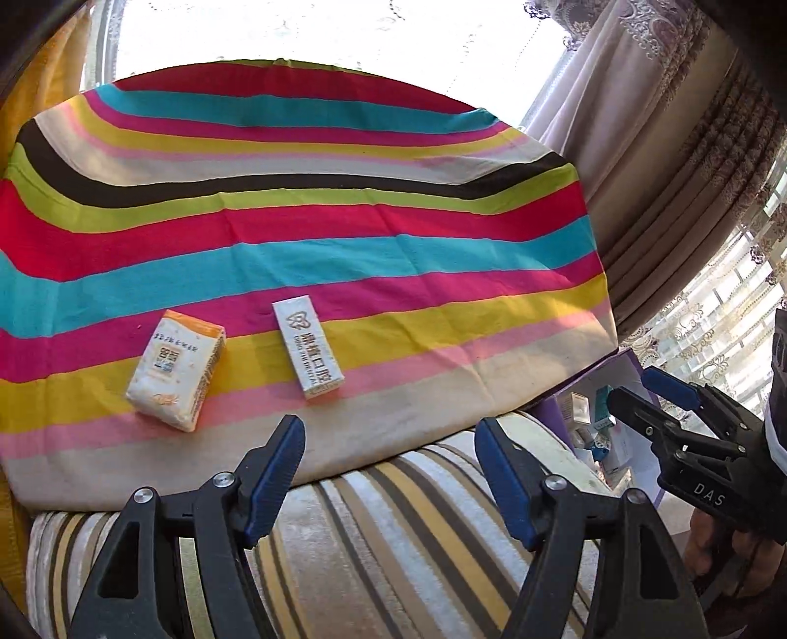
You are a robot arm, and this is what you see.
estimated width of the long white box at 308,347:
3.0 cm
farther from viewpoint the tissue pack vs the purple box at 598,401:
the purple box
the striped cloth z-depth:
33.0 cm
